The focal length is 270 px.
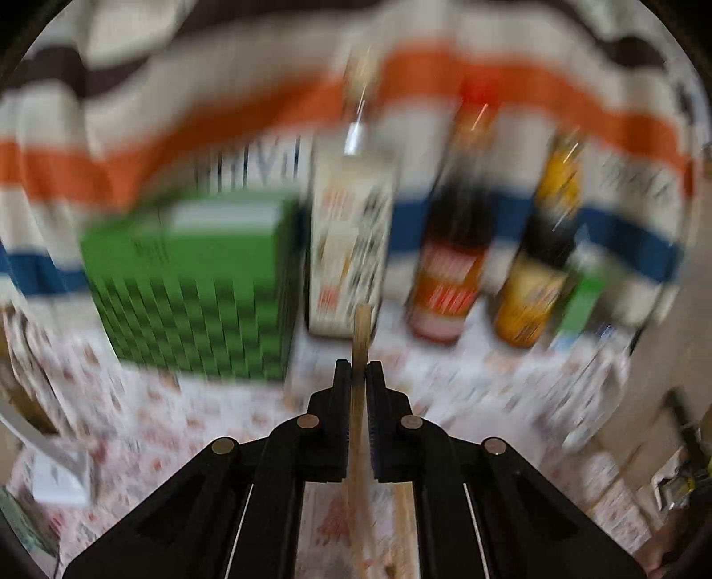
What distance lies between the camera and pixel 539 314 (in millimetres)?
242

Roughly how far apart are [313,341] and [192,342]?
0.377 feet

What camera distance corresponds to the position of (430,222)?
230 millimetres

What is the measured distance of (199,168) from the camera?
0.239 metres

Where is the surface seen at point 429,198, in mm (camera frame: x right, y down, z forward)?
(67, -88, 226)

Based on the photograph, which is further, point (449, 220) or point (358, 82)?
point (449, 220)

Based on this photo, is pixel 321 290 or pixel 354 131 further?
pixel 321 290

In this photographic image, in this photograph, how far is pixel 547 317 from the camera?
0.249m

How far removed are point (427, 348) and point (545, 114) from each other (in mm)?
272

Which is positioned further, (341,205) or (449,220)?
(449,220)

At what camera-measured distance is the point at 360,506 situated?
233mm

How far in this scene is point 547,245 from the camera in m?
0.216

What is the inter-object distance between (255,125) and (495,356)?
1.146ft

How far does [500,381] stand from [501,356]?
0.028 metres

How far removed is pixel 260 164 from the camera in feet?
0.836

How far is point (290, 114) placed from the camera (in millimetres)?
229

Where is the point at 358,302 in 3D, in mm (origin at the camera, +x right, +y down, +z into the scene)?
(3, 4, 235)

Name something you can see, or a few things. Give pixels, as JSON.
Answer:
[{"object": "wooden chopstick", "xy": [361, 339]}]
